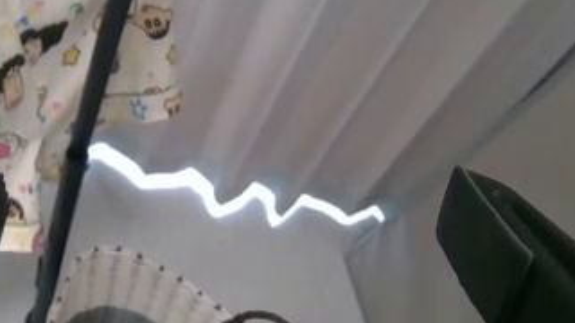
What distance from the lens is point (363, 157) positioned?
1641 mm

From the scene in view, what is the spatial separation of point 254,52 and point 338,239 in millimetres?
668

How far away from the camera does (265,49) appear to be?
1339mm

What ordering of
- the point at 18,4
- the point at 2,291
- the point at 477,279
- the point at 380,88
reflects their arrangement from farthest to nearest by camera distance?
the point at 380,88, the point at 2,291, the point at 18,4, the point at 477,279

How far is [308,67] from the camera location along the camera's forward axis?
1376 millimetres

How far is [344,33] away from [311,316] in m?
0.72

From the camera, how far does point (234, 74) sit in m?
1.41

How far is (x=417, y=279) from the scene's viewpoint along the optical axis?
1.49 meters

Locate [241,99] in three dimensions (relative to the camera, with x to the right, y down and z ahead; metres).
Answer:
(-0.119, -0.154, 1.455)

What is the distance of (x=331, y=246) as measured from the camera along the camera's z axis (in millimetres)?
1728

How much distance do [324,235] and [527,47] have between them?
28.12 inches

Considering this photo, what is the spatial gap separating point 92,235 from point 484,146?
94.7cm

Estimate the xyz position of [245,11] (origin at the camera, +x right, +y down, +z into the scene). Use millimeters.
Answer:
(-96, -323, 1277)

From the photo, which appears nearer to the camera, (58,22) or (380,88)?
(58,22)

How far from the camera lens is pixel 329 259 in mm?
1693

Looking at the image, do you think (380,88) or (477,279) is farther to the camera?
(380,88)

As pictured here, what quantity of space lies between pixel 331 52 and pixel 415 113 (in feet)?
0.98

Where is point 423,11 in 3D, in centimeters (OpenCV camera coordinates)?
(27.0, -30.9, 129.0)

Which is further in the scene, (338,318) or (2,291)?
(338,318)

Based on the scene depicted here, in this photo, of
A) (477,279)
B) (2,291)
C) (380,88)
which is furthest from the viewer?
(380,88)

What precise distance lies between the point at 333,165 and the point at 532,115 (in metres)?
0.52

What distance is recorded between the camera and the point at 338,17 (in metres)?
1.27

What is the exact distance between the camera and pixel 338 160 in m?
1.65
